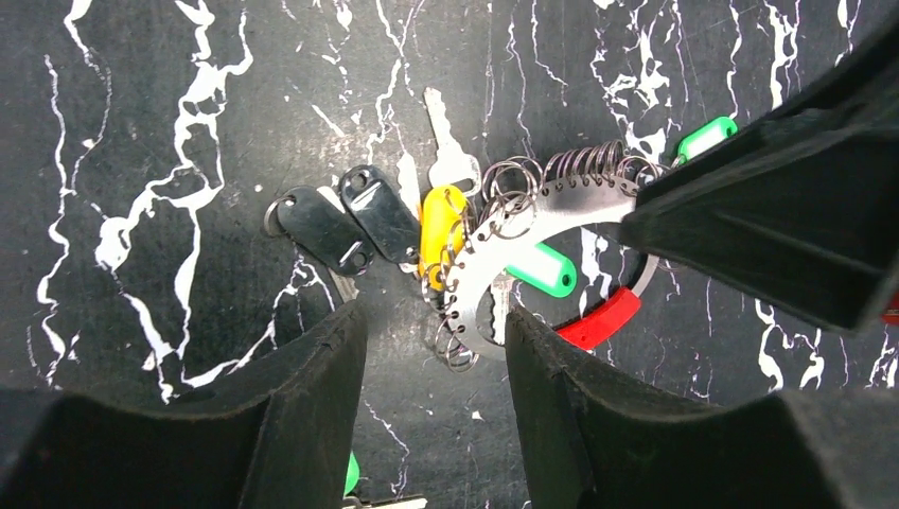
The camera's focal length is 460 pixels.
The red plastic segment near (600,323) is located 13.2 cm from the end effector's fingertips.
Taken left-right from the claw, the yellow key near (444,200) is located 0.4 cm to the right.
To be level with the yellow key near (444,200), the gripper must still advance 7.2 cm.
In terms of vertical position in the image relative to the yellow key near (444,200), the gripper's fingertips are further down.
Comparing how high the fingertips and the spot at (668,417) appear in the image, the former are higher.
